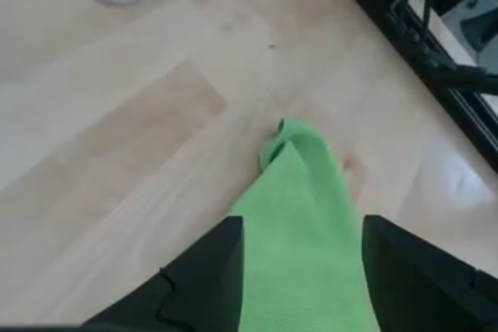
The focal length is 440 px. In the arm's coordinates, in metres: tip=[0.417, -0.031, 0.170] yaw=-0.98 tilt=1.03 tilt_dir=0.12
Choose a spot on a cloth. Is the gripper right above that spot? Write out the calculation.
Cloth: pixel (301, 251)
Going straight down, the gripper lands at: (88, 327)
Gap right in the picture ≈ 0.144 m
Gap up in the picture ≈ 0.068 m
Picture right, in the arm's axes = (cos(yaw), sin(yaw)) = (cos(-0.98), sin(-0.98)) = (0.557, -0.830)
Picture up, in the arm's axes = (-sin(yaw), cos(yaw)) = (0.830, 0.557)
Move = gap right × picture right + gap up × picture up = 0.144 × (0.557, -0.830) + 0.068 × (0.830, 0.557) = (0.137, -0.082) m
Goal = tip + move = (0.417, -0.031) + (0.137, -0.082) = (0.554, -0.113) m
Distance to move = √(0.137² + (-0.082)²) = 0.160 m
Lined up (within 0.02 m)? 0.160 ≥ 0.02, so no
